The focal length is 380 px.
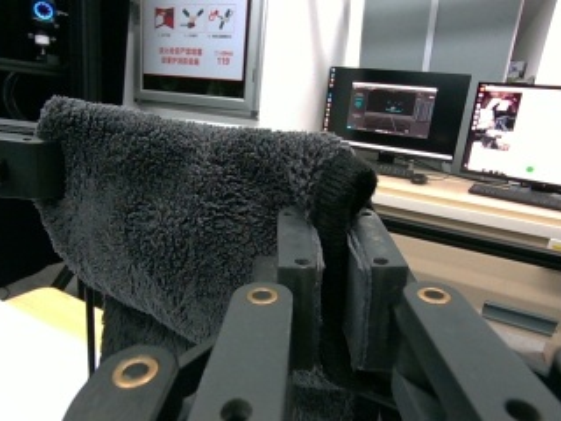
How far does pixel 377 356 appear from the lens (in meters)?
0.080

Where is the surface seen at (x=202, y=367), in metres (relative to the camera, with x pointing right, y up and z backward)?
(-0.013, -0.026, -0.064)

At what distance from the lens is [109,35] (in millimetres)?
1489

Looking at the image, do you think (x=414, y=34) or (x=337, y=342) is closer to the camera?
(x=337, y=342)

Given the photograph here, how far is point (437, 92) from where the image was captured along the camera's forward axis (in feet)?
5.170

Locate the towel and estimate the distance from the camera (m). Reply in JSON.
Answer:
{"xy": [183, 211], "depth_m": 0.126}

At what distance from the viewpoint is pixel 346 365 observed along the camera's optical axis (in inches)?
3.64

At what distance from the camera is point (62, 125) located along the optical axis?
14.7 centimetres

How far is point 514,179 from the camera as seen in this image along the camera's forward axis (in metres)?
1.449

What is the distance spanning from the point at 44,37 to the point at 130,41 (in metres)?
0.327

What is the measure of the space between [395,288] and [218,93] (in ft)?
5.222

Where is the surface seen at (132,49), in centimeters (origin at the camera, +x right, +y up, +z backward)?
(-63.1, 68.6, -163.6)

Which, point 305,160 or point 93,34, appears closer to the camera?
point 305,160

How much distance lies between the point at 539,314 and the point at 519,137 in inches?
25.70

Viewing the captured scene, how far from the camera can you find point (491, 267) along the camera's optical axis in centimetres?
124.3

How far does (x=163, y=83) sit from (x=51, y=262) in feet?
3.382

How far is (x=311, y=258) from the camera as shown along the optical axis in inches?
3.06

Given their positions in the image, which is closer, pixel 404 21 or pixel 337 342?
pixel 337 342
